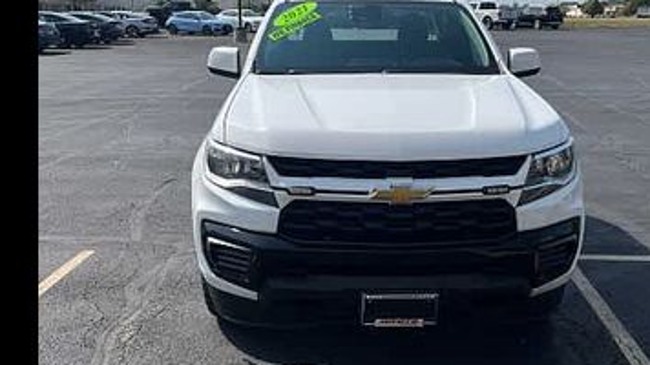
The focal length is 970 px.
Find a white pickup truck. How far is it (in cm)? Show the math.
Position in the image: (382, 168)
Endpoints: (199, 150), (579, 190)
Span in the image = √((579 − 199)² + (190 − 150)²) = 382 px
Real span ≈ 182.0 cm
Distance = focal length × real span / span in the image = 970 × 182.0 / 382 = 462.1 cm
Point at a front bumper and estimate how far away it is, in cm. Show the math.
Position in the image: (356, 271)
Endpoints: (199, 263), (576, 263)
Span in the image = 576 − 199 = 377 px
Real span ≈ 176.0 cm
Distance = focal length × real span / span in the image = 970 × 176.0 / 377 = 452.8 cm
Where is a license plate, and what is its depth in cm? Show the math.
Position in the image: (398, 309)
Endpoints: (360, 311), (439, 309)
Span in the image = √((439 − 360)² + (311 − 309)²) = 79 px
Real span ≈ 35.8 cm
Distance = focal length × real span / span in the image = 970 × 35.8 / 79 = 439.6 cm
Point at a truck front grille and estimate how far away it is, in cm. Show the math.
Position in the image: (395, 168)
Endpoints: (274, 168), (521, 166)
Span in the image = √((521 − 274)² + (168 − 166)²) = 247 px
Real span ≈ 115.6 cm
Distance = focal length × real span / span in the image = 970 × 115.6 / 247 = 454.0 cm
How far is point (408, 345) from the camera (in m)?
5.249
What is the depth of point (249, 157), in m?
4.690
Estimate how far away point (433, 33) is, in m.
6.489
